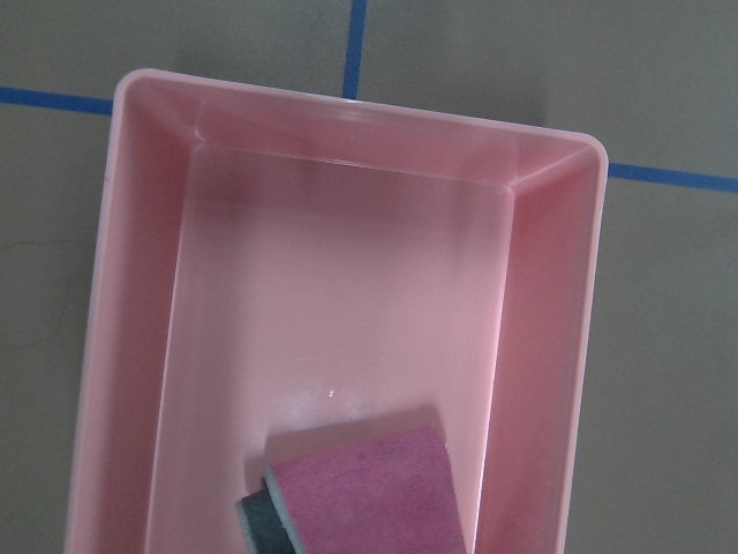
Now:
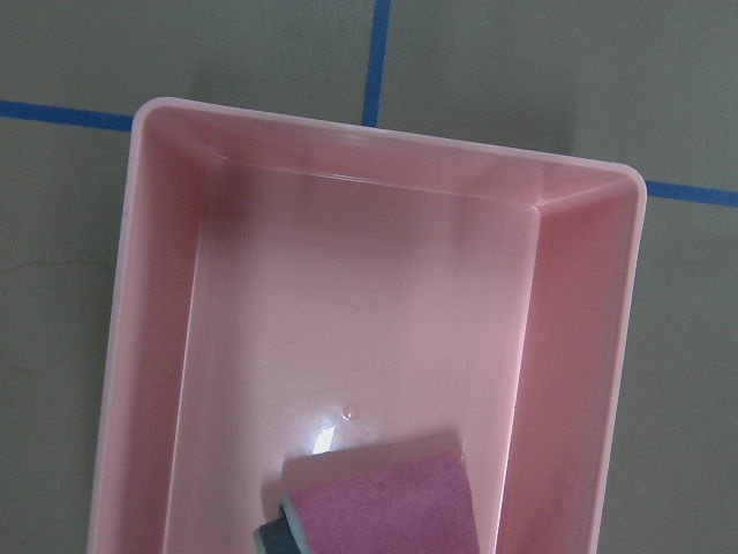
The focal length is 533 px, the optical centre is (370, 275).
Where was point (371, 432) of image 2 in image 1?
[353, 408]
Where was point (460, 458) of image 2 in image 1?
[440, 434]
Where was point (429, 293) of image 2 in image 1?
[408, 272]
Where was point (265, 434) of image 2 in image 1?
[249, 410]
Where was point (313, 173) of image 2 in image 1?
[294, 156]
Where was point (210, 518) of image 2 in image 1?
[194, 494]
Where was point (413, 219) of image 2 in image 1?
[392, 200]
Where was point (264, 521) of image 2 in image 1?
[247, 493]
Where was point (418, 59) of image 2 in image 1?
[395, 47]
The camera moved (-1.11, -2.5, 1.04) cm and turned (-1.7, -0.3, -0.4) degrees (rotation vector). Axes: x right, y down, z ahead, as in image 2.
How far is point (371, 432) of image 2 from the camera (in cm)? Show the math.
Match in image 1: (353, 408)
Lens distortion: small
Without the rotation = (353, 408) rotated by (1.7, 0.3, 0.4) degrees = (355, 391)
Parallax in y = 391 − 432 = -41 px
Pixels from centre = 391 − 275 = 116 px
Depth = (focal length × move down − pixels from centre × move ahead) ÷ parallax = (533 × (-2.5) − 116 × 1.04) ÷ (-41) = (-1332.5 − 120.64) ÷ (-41) = -1453.14 ÷ (-41) = 35.4 cm
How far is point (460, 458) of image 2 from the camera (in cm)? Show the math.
Match in image 1: (440, 434)
Lens distortion: small
Without the rotation = (440, 434) rotated by (1.7, 0.3, 0.4) degrees = (441, 418)
Parallax in y = 418 − 458 = -40 px
Pixels from centre = 418 − 275 = 143 px
Depth = (focal length × move down − pixels from centre × move ahead) ÷ parallax = (533 × (-2.5) − 143 × 1.04) ÷ (-40) = (-1332.5 − 148.72) ÷ (-40) = -1481.22 ÷ (-40) = 37.0 cm
